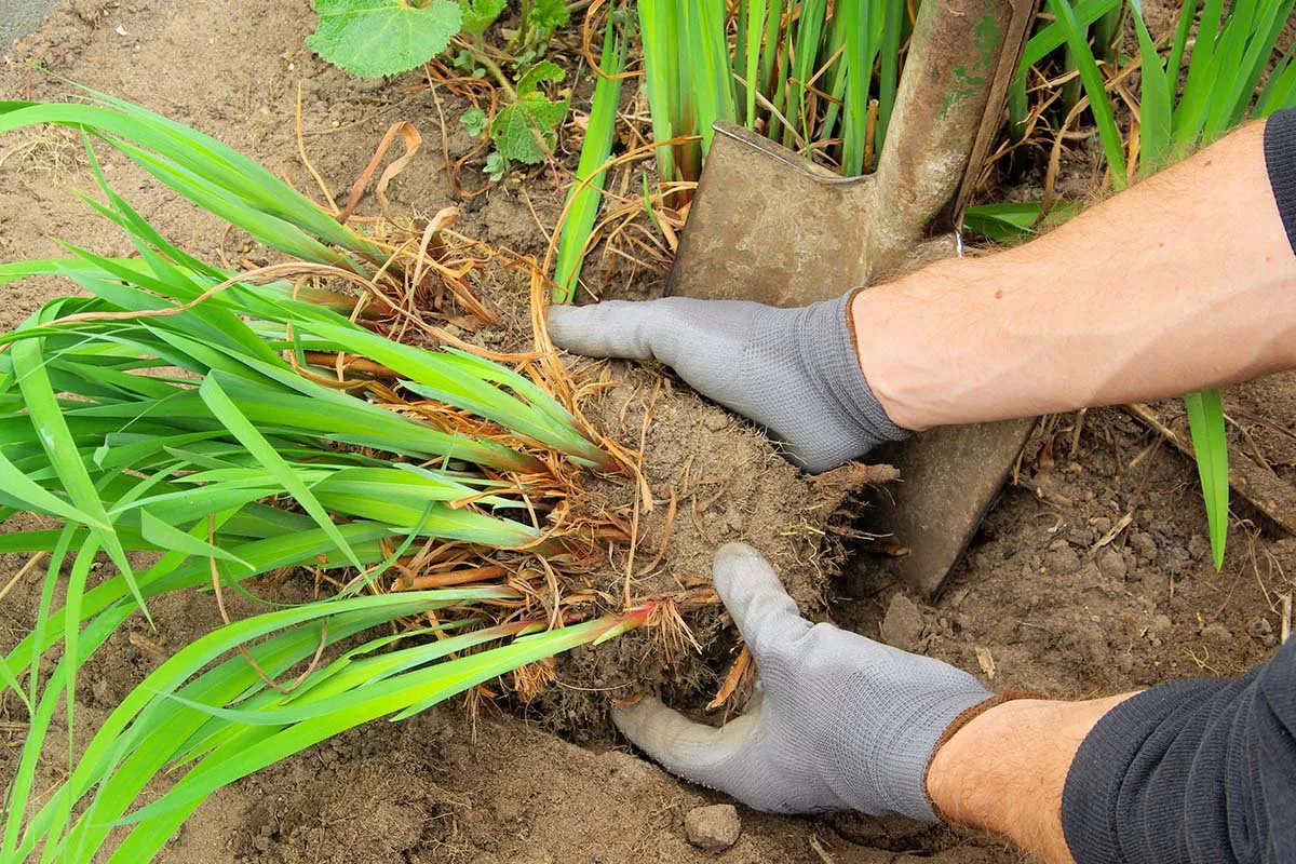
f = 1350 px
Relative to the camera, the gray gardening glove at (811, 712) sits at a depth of 28 in.
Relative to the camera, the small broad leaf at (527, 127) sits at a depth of 33 in.
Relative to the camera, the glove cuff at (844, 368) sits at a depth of 28 in.
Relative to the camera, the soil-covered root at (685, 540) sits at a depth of 29 in.
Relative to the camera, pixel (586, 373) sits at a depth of 30 in.
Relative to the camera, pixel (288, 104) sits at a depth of 35 in.
